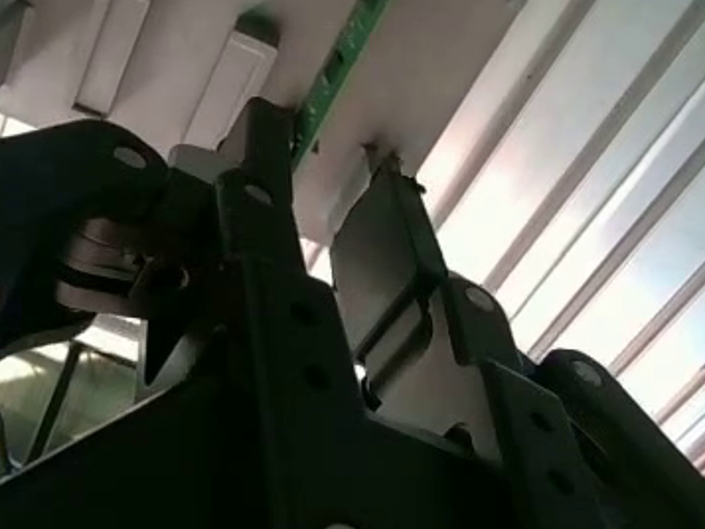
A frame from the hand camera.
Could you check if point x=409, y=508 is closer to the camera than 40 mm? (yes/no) no
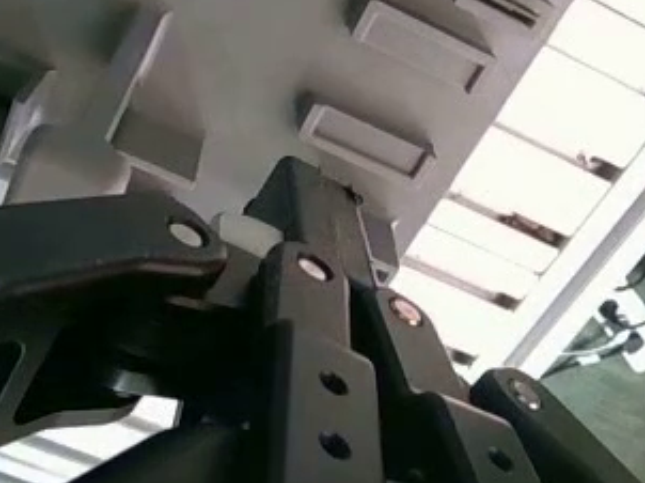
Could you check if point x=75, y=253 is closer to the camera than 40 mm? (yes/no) no
